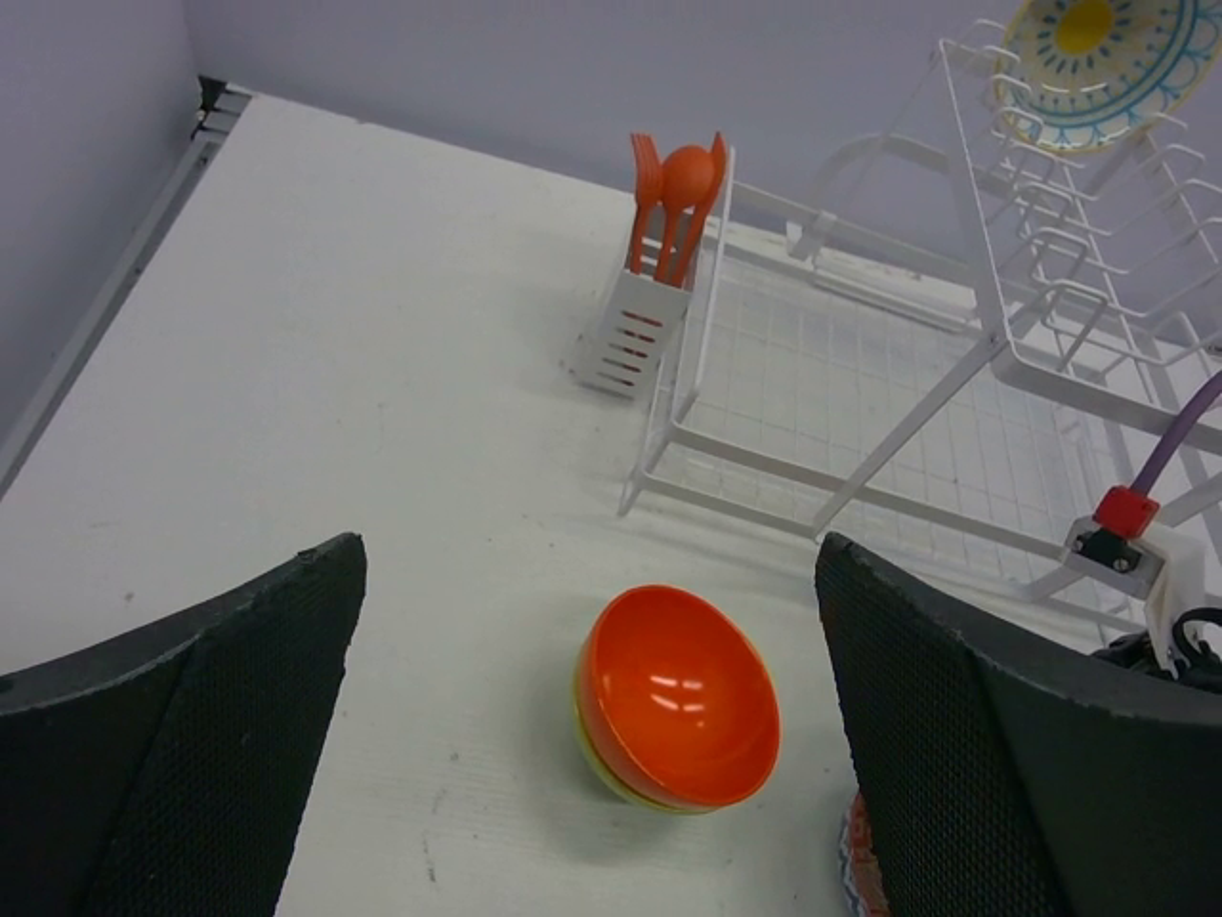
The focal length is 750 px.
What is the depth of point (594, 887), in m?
0.373
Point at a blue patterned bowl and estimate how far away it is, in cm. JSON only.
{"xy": [1104, 65], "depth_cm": 47.2}
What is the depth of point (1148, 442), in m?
0.715
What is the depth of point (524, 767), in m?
0.397
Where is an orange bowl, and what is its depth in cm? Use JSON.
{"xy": [676, 698], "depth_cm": 39.8}
